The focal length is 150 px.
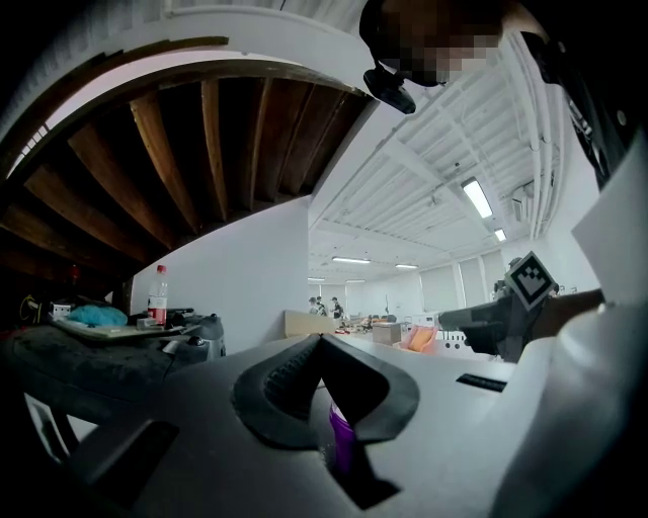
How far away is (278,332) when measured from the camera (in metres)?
1.362

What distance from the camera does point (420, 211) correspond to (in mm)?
2300

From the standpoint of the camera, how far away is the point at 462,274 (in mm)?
4114

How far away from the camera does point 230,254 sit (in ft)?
4.247

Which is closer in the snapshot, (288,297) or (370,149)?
(370,149)

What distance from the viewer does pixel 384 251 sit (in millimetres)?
4082

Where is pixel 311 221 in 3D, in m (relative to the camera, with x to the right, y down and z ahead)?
(-0.127, -0.570, 2.202)

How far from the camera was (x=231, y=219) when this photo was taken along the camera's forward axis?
4.296 ft

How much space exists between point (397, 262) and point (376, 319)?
2221 millimetres

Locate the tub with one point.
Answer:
(339, 441)

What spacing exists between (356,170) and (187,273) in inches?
70.51

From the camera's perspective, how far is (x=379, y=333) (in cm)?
421.4

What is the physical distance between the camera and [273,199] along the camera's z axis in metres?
1.490

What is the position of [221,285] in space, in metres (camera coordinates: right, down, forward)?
(-0.874, 0.231, 1.210)

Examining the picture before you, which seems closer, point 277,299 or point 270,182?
point 270,182

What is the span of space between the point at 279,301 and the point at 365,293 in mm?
4997

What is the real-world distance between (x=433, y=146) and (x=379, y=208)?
1.233 m

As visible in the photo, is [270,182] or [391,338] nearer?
[270,182]
